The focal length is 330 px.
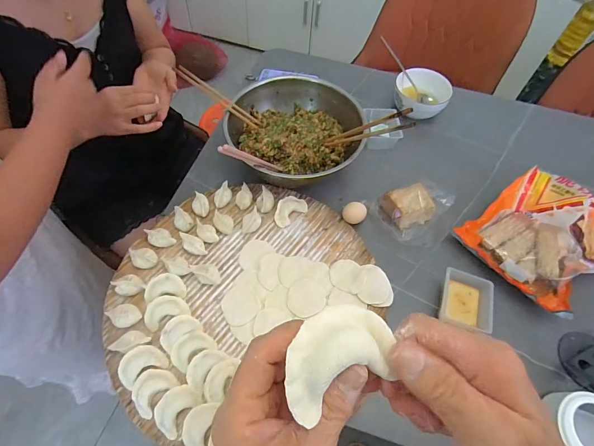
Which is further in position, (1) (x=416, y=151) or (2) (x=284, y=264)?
(1) (x=416, y=151)

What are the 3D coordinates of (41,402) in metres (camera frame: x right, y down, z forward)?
(-0.816, 0.573, 1.060)

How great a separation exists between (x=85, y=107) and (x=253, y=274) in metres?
0.342

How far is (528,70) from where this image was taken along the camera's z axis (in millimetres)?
1670

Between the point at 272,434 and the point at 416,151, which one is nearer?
the point at 272,434

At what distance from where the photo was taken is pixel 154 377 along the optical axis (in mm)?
458

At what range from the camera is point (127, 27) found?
697 millimetres

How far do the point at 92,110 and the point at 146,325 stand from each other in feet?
1.061

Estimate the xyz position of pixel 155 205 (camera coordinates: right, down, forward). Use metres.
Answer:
(-0.364, -0.044, 0.853)

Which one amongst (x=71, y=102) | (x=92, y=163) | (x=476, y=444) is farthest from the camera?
(x=92, y=163)

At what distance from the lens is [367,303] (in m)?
0.527

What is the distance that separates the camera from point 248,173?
70.3 centimetres

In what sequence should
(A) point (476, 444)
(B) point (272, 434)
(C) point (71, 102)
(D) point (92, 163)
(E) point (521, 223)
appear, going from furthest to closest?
(D) point (92, 163)
(E) point (521, 223)
(C) point (71, 102)
(B) point (272, 434)
(A) point (476, 444)

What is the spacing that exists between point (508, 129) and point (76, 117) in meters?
0.874

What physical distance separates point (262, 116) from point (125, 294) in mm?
437

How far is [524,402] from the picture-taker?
0.483 ft

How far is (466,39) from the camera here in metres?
1.150

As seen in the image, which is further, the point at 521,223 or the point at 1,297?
the point at 521,223

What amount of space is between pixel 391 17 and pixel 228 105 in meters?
0.886

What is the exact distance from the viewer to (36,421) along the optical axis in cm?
103.8

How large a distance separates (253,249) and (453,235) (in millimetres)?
370

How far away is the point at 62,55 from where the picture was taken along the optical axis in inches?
17.54

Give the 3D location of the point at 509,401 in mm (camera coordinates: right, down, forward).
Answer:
(95, 80, 148)
